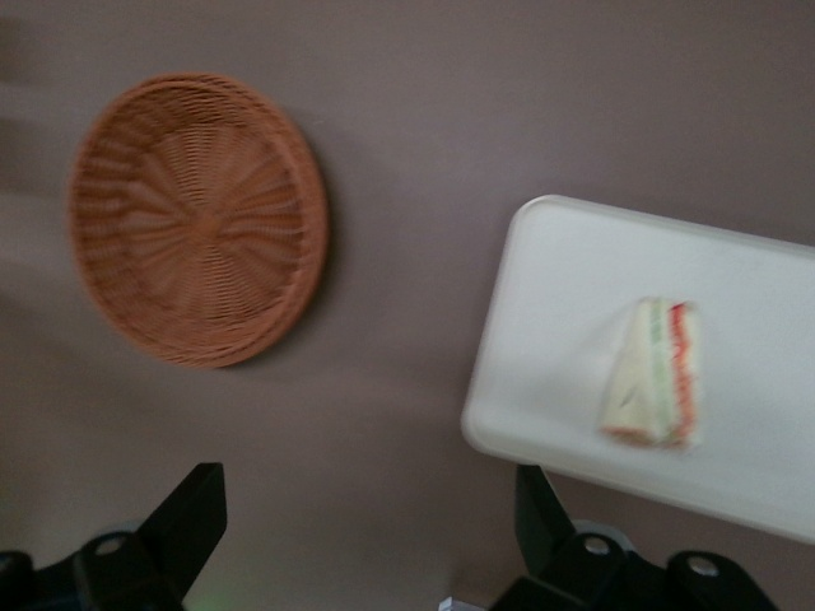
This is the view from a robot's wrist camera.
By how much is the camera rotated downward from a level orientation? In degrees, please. 78 deg
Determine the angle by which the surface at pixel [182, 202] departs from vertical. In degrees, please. 89 deg
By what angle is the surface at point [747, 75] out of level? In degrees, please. 0 deg
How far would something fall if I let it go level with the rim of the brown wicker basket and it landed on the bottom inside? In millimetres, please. 47mm
